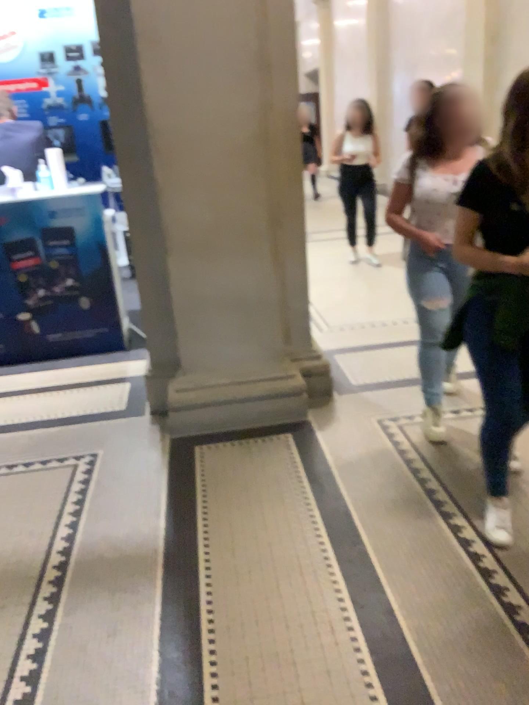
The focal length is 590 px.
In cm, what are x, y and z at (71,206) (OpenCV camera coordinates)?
(-128, -95, 391)

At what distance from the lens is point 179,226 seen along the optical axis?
275 cm

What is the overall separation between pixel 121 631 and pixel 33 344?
108 inches

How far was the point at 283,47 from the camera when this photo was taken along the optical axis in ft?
9.12

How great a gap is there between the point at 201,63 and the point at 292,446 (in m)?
1.76

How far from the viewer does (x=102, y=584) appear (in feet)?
6.75

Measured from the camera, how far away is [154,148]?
8.98 feet

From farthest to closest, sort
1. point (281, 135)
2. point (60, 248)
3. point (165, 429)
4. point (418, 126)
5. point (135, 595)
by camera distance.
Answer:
point (60, 248), point (165, 429), point (281, 135), point (418, 126), point (135, 595)

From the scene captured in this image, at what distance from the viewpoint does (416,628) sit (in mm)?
1779

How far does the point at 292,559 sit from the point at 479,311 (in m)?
1.07

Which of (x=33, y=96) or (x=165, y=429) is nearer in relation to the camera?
(x=165, y=429)

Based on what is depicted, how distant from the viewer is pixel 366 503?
2.37 m

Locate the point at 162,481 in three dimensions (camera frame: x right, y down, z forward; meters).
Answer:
(-0.46, 0.58, 2.64)

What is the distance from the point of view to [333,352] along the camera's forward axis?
395 cm

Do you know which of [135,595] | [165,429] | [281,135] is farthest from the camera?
[165,429]

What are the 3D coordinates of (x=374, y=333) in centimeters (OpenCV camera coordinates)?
(77, -12, 421)

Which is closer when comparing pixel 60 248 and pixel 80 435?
pixel 80 435

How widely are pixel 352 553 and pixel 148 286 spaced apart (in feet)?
5.53

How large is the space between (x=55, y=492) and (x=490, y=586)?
1817 mm

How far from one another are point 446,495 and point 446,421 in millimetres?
546

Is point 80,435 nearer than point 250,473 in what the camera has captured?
No

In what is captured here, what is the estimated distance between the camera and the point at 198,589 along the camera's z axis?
1.99m

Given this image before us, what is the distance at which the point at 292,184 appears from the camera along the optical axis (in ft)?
9.53
